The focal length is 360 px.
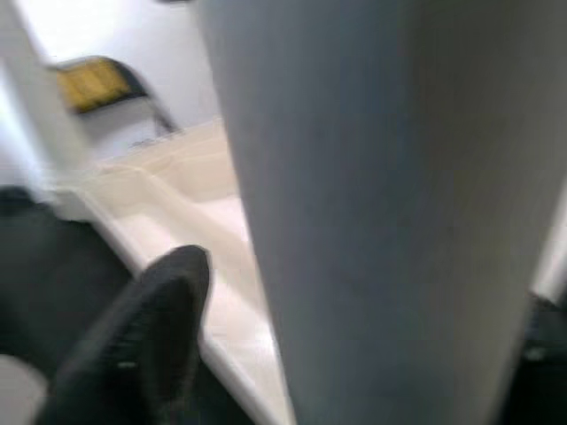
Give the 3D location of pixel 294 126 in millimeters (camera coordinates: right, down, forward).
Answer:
(1, -10, 44)

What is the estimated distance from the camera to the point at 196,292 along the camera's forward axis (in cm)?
8.1

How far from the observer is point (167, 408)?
0.07m

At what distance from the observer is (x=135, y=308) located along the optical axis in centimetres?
6.4

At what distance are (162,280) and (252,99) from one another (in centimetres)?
4.4

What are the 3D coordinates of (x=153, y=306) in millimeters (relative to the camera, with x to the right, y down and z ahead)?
(-24, 18, 66)

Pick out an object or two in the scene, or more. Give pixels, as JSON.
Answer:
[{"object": "yellow-and-black chair", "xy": [103, 84]}]

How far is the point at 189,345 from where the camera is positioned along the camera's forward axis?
3.00 inches

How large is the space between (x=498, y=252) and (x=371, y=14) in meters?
0.04

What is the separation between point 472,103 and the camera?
39 mm

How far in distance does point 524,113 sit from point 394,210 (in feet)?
0.06

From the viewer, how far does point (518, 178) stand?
0.148 feet

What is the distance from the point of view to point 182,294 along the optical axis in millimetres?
75

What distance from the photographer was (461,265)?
0.05 m

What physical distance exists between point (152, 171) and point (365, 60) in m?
0.30
